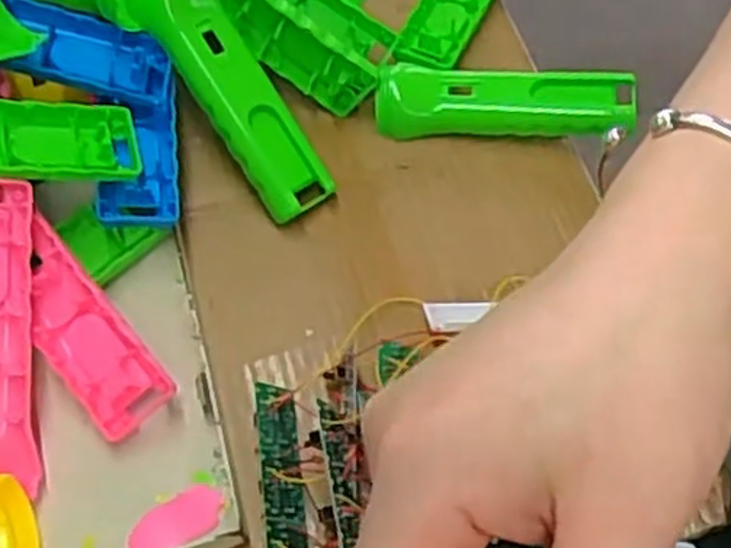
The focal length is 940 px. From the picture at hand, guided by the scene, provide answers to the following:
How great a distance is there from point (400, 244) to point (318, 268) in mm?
49

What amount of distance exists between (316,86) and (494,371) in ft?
1.329

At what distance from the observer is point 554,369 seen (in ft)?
0.613

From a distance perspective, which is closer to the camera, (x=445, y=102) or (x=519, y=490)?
(x=519, y=490)

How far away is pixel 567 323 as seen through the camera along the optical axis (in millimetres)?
194

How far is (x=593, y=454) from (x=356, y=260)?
1.150 ft

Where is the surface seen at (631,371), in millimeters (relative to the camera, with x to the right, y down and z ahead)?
(53, 19, 185)

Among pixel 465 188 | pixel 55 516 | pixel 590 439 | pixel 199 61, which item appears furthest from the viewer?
pixel 465 188

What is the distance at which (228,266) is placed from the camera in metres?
0.518

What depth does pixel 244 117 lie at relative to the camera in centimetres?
52.2

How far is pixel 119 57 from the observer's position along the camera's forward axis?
0.515m

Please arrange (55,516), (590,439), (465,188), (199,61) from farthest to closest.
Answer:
(465,188) → (199,61) → (55,516) → (590,439)

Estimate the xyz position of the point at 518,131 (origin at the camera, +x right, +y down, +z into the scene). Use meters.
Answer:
(0.092, -0.086, 0.563)

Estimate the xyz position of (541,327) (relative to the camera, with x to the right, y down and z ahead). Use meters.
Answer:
(0.037, 0.011, 0.196)

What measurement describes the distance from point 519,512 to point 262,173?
0.364 meters

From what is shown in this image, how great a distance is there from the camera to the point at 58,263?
47.3 cm

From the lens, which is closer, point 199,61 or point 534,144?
point 199,61

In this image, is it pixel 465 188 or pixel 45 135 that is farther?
pixel 465 188

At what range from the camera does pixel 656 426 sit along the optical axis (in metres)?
0.182

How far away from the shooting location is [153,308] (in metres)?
0.504

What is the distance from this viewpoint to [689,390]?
0.604ft

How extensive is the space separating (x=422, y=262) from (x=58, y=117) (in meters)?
0.206

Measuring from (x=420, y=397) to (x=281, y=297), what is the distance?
1.061 ft
